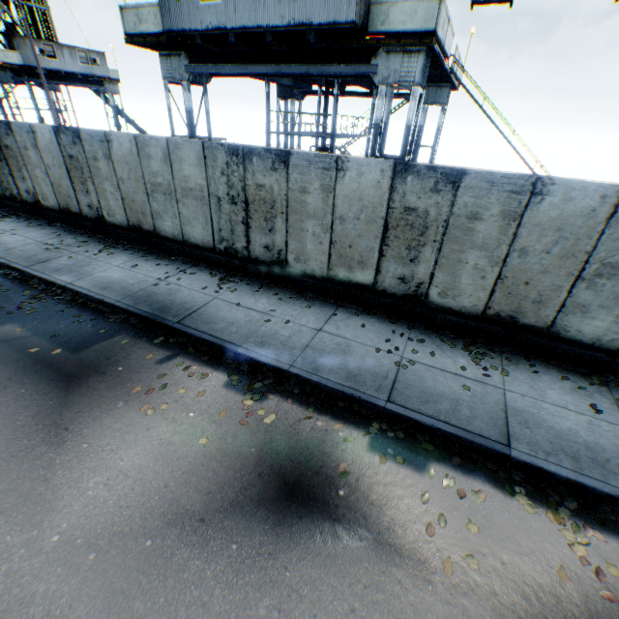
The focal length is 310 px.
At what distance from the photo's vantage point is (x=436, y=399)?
542 cm

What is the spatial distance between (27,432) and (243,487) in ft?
11.3

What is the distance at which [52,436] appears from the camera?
4.64m

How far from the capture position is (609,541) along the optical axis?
385 centimetres

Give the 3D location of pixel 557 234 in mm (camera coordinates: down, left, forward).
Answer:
(-1349, -4465, 5570)

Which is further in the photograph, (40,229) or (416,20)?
(40,229)

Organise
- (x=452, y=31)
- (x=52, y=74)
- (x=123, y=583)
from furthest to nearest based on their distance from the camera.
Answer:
(x=52, y=74)
(x=452, y=31)
(x=123, y=583)

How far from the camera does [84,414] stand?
5.00 metres

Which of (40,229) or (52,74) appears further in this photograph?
(52,74)

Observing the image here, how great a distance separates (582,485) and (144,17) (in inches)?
668

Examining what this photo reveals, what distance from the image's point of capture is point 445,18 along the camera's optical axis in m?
9.30

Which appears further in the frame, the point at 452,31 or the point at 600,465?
the point at 452,31

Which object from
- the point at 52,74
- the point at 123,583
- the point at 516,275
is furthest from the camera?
the point at 52,74

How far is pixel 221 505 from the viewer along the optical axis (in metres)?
3.96

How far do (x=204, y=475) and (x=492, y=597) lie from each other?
11.9 ft

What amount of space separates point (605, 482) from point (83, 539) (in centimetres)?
676

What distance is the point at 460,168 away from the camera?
575 cm

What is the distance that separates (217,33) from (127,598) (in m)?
13.6

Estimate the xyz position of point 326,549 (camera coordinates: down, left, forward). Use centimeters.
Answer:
(280, -20, 361)

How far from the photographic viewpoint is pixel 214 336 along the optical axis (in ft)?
21.7

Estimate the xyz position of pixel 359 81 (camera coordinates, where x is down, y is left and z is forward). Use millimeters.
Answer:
(-11258, -2462, 15297)

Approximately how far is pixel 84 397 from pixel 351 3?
437 inches

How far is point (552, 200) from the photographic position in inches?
212
